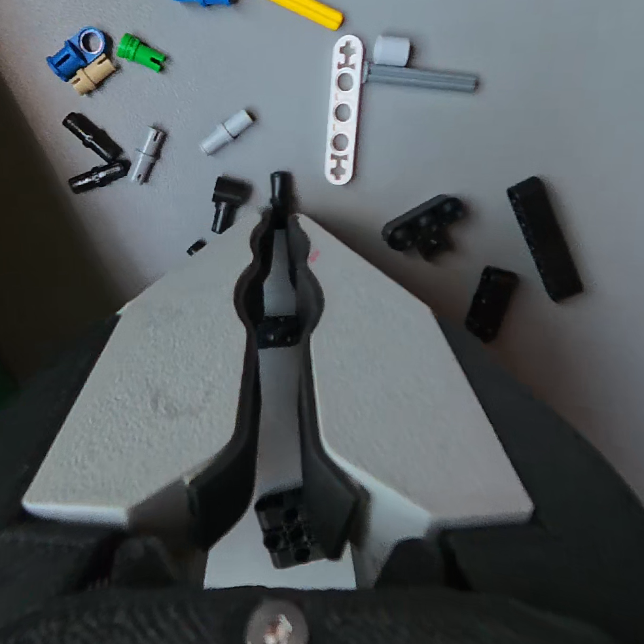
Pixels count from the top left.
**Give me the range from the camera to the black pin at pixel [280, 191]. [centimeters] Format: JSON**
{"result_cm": 14.7}

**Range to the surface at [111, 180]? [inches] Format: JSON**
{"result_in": 5.5}

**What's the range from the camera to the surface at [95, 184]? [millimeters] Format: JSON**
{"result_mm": 139}

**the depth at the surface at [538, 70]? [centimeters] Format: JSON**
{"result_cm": 14.6}

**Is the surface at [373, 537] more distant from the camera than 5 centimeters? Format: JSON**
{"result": true}

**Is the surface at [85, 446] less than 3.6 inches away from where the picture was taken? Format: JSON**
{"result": true}

